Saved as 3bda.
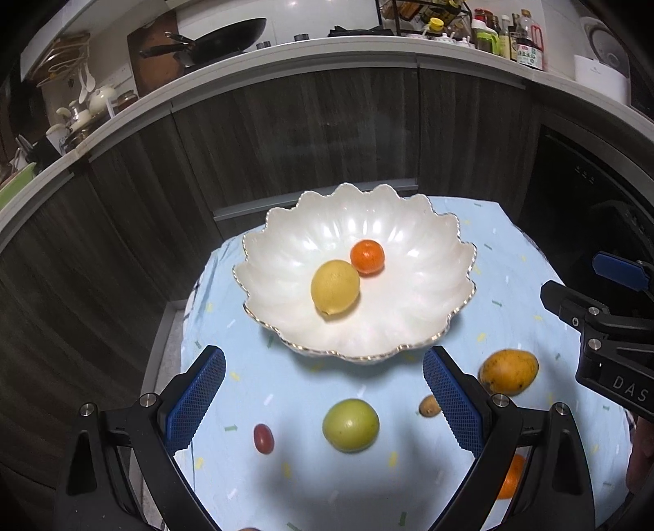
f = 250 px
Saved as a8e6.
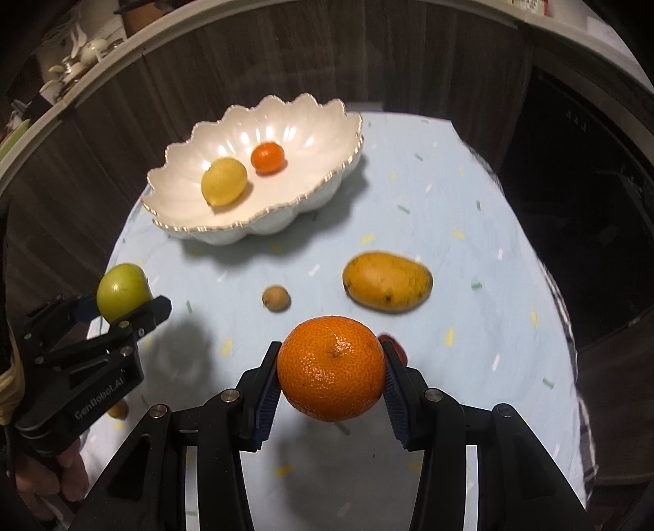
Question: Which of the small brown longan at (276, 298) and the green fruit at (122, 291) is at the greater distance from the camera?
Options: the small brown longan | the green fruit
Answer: the small brown longan

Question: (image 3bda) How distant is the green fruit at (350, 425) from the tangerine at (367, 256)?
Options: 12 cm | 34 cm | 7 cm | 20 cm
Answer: 20 cm

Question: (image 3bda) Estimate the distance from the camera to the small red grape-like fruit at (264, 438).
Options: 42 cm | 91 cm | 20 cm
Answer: 20 cm

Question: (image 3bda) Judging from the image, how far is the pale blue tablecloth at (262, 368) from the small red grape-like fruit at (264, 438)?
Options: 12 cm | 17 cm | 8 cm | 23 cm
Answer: 8 cm

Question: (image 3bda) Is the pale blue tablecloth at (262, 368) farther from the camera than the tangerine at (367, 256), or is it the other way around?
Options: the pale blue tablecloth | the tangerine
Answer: the tangerine

